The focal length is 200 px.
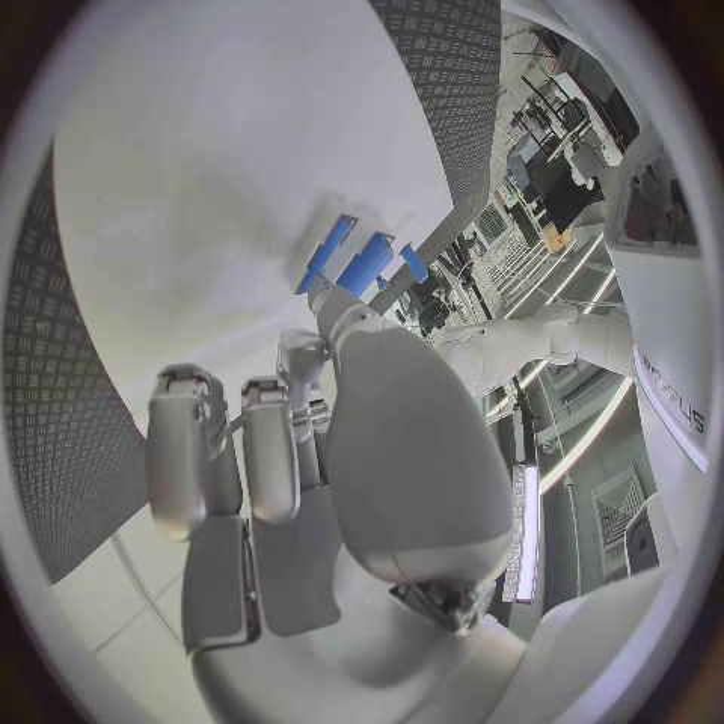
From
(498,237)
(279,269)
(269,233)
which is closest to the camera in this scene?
(269,233)

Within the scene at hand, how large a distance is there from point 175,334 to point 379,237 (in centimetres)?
13.5

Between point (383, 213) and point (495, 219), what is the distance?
274.7cm

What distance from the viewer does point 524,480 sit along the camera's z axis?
0.522 m

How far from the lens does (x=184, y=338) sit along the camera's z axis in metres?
0.092

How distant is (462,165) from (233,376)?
31.5cm

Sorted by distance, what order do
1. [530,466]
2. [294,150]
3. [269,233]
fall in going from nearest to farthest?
[294,150], [269,233], [530,466]

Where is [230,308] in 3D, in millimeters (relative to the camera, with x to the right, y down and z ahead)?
(-76, -26, 108)

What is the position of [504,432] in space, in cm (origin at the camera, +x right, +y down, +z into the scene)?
(231.5, 88.1, 259.6)

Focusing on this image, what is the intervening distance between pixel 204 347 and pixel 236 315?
0.094 ft

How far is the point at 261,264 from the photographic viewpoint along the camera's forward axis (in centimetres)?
10.1

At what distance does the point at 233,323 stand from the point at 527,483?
0.858m

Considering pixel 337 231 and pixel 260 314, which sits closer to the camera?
pixel 337 231

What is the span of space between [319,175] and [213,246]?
0.176ft

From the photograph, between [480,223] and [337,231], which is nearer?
[337,231]

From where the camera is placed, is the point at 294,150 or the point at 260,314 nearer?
the point at 294,150

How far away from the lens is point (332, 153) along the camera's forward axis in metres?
0.073

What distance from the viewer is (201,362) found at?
0.123 m

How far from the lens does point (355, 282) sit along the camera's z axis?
5.82 inches

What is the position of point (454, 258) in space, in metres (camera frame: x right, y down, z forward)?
(0.392, -0.325, 0.710)

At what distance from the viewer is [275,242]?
0.312 feet

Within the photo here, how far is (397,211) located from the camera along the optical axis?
0.160 m

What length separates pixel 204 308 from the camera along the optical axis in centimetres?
9.0
